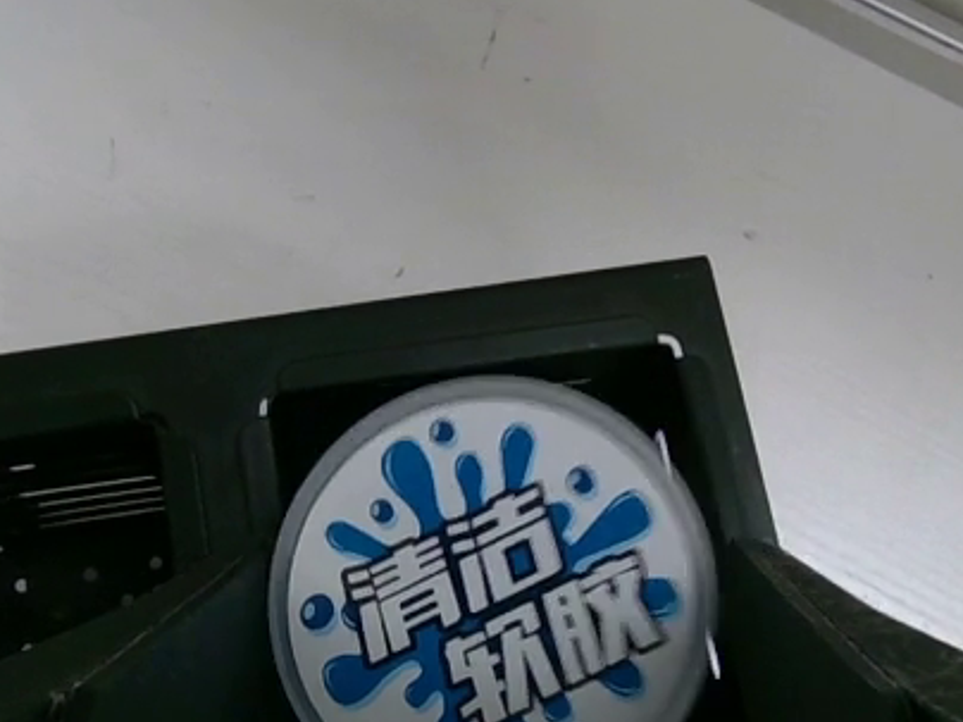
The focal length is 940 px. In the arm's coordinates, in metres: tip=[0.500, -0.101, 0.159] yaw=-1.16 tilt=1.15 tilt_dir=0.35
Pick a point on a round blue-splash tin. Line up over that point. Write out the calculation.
Round blue-splash tin: at (489, 596)
Going straight down, the gripper lands at: (504, 555)
Error right in the image: about -0.004 m
Error up in the image: about -0.008 m
Image right, in the arm's axes = (cos(yaw), sin(yaw)) = (cos(-1.16), sin(-1.16)) = (0.399, -0.917)
Image up, in the arm's axes = (-sin(yaw), cos(yaw)) = (0.917, 0.399)
Move = error right * image right + error up * image up = -0.004 * (0.399, -0.917) + (-0.008) * (0.917, 0.399) = (-0.009, 0.000) m
Goal = tip + move = (0.500, -0.101) + (-0.009, 0.000) = (0.491, -0.101) m
Distance to move = sqrt((-0.009)^2 + 0.000^2) = 0.009 m
Lined up already (within 0.02 m)? 0.009 < 0.02, so yes
